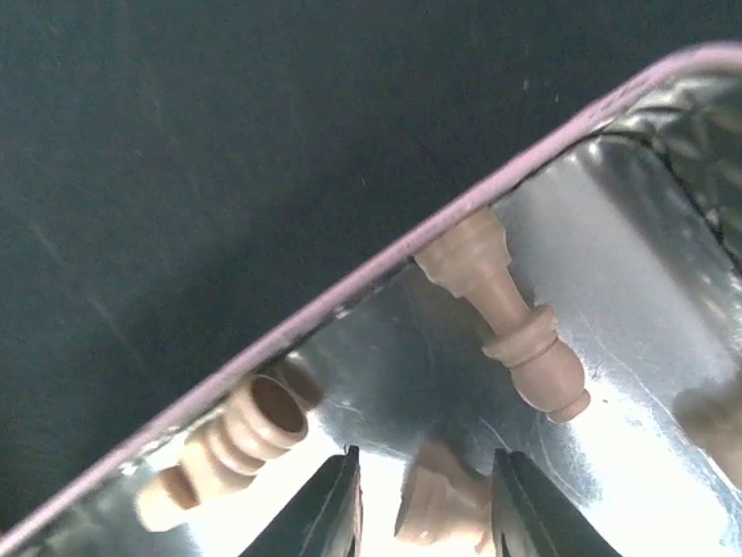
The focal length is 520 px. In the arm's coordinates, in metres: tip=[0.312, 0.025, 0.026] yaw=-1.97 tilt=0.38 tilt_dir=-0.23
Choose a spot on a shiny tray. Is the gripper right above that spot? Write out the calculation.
Shiny tray: pixel (672, 219)
Going straight down, the gripper lands at: (431, 447)
Error right in the image: about 0.048 m
Error up in the image: about 0.048 m
Image right, in the arm's axes = (cos(yaw), sin(yaw)) = (cos(-1.97), sin(-1.97)) = (-0.389, -0.921)
Image up, in the arm's axes = (-sin(yaw), cos(yaw)) = (0.921, -0.389)
Move = error right * image right + error up * image up = 0.048 * (-0.389, -0.921) + 0.048 * (0.921, -0.389) = (0.026, -0.063) m
New position = tip + move = (0.312, 0.025) + (0.026, -0.063) = (0.338, -0.038) m
Length of the move = sqrt(0.026^2 + (-0.063)^2) = 0.068 m
Lined up (within 0.02 m)? 0.068 >= 0.02, so no
